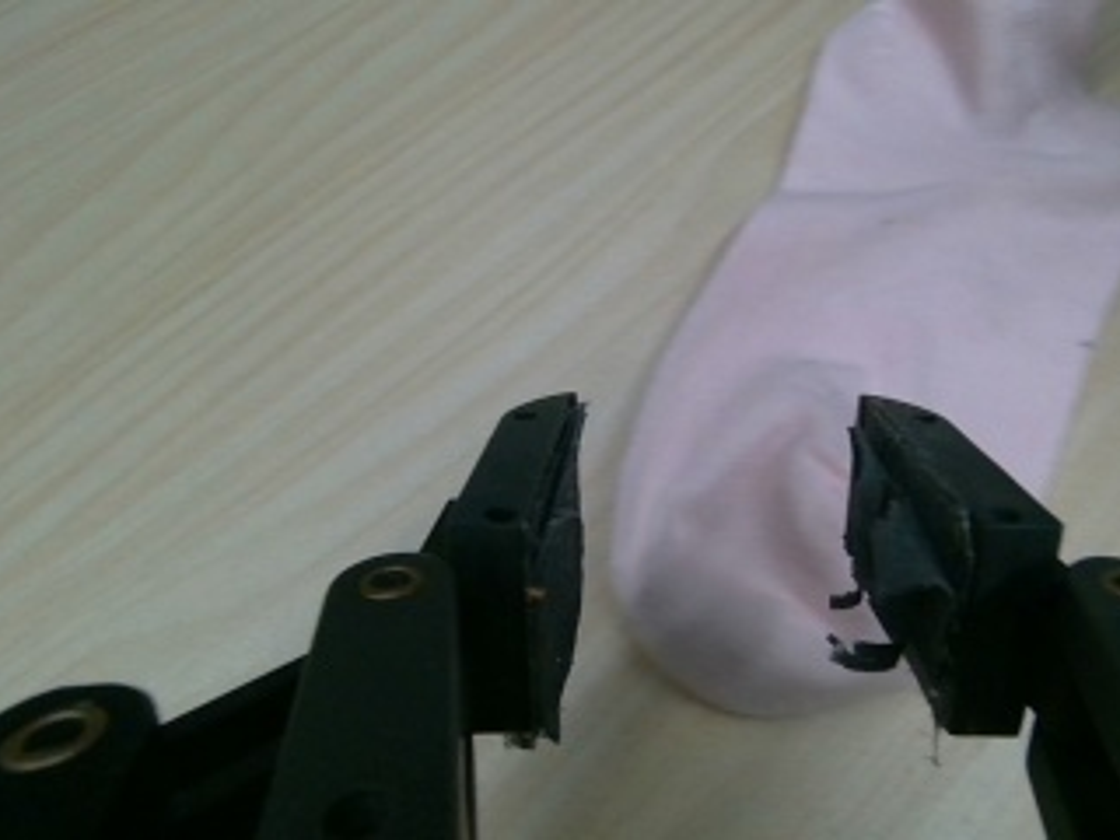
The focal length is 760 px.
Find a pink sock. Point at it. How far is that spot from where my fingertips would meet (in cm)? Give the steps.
Where the fingertips would meet: pixel (723, 463), depth ≈ 11.2 cm
Pink sock: pixel (929, 257), depth ≈ 17.4 cm
Forward = object depth - fingertip depth = 17.4 - 11.2 = 6.2 cm
Right of the fingertips ≈ 5.3 cm
Down from the fingertips ≈ -4.4 cm
Straight-line distance = √(forward² + right² + down²) = √(6.2² + 5.3² + (-4.4)²) = 9.3 cm
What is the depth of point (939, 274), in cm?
17.1
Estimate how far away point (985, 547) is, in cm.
7.3
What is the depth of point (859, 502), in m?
0.105
